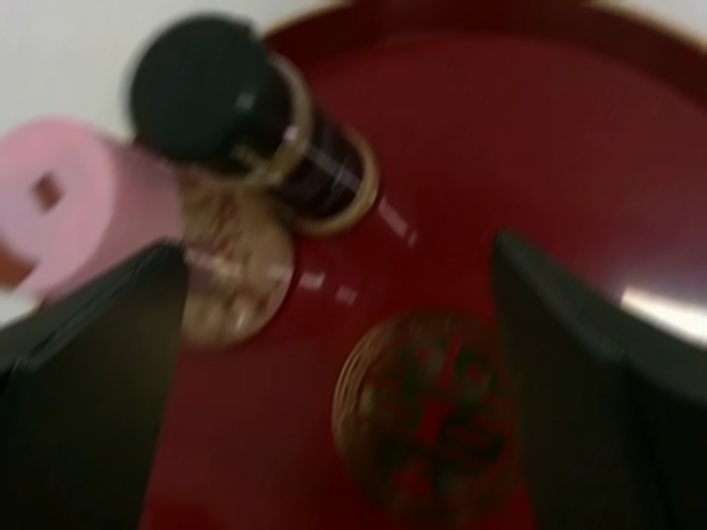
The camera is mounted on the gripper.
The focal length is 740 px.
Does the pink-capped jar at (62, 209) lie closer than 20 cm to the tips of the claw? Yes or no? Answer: Yes.
